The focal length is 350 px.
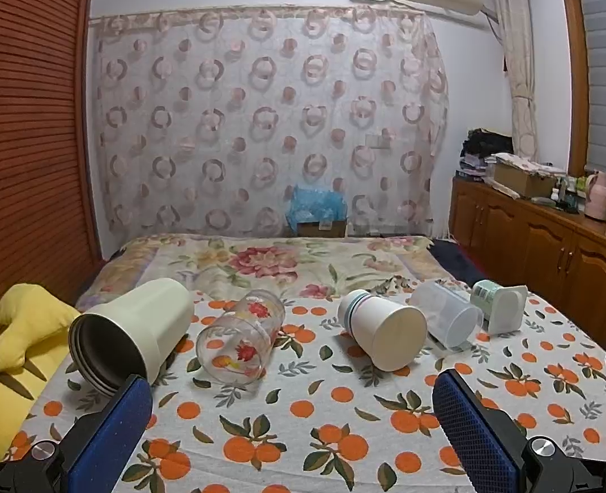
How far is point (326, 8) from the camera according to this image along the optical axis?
1.873 m

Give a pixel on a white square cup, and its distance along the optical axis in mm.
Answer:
(502, 305), 382 mm

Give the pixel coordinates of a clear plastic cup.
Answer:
(447, 314)

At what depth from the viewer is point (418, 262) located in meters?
1.376

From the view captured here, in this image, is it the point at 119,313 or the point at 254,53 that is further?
the point at 254,53

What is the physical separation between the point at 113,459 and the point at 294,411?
9.06 inches

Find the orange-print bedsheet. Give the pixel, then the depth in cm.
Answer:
(272, 464), 22.2 cm

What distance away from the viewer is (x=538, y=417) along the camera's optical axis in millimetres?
247

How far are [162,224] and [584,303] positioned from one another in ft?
7.995

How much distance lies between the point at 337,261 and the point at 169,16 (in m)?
1.890

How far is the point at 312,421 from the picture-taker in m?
0.267

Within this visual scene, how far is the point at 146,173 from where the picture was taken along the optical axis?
208.2 cm

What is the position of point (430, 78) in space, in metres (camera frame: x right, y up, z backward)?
(0.859, 1.151, -2.058)

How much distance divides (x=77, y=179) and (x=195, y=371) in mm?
1133

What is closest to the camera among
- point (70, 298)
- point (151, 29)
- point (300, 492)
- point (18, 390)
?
point (300, 492)

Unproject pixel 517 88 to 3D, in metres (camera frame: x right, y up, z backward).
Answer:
(1.403, 1.067, -1.805)

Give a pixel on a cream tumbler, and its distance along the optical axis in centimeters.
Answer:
[135,325], 26.4 centimeters

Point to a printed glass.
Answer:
(240, 342)

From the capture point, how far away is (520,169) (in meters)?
1.612

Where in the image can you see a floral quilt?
(272, 260)

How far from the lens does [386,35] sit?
6.416 feet

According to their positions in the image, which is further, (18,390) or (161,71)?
(161,71)

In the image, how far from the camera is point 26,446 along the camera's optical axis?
19.1 cm
